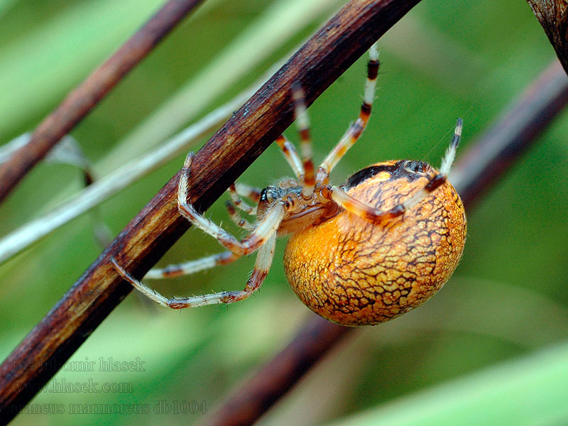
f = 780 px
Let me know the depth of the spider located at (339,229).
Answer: 5.9 centimetres
